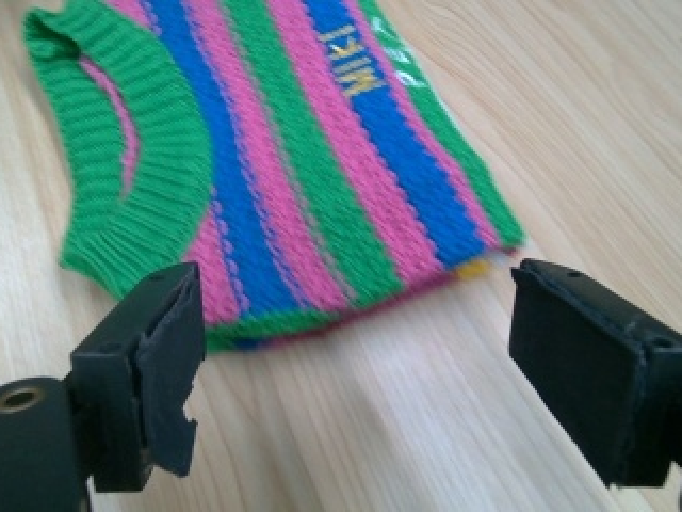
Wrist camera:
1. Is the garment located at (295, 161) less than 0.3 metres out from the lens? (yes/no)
Yes.
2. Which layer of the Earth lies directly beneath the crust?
The mantle
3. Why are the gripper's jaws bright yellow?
The gripper's jaws are not bright yellow; they are black.
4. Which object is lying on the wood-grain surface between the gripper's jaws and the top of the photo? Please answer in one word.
Garment
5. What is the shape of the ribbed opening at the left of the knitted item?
The ribbed opening is a curved, elongated oval.
